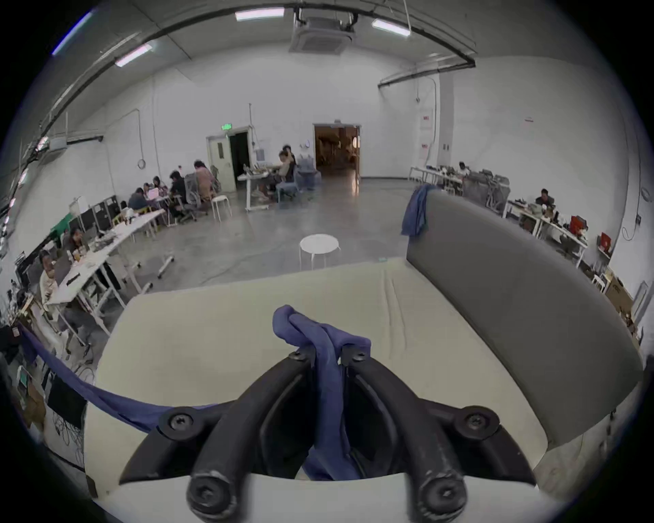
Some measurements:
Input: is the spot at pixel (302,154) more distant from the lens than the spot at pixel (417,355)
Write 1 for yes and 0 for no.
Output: 1
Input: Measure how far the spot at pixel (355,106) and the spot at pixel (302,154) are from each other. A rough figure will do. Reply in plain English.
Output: I get 257 centimeters.
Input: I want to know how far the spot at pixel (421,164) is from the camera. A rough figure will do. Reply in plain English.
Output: Approximately 649 centimeters.
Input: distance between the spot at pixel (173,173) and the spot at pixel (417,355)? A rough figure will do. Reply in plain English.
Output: The distance is about 503 centimeters.
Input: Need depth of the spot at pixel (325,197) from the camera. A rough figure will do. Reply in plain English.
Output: I'd estimate 471 centimeters.
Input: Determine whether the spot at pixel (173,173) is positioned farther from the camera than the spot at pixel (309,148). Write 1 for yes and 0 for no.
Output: 0
